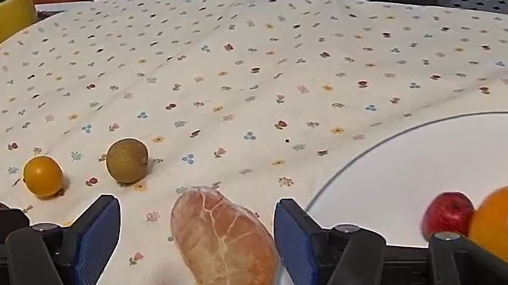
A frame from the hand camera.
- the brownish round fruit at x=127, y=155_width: 26 millimetres
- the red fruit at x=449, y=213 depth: 176 millimetres
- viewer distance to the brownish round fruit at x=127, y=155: 269 millimetres
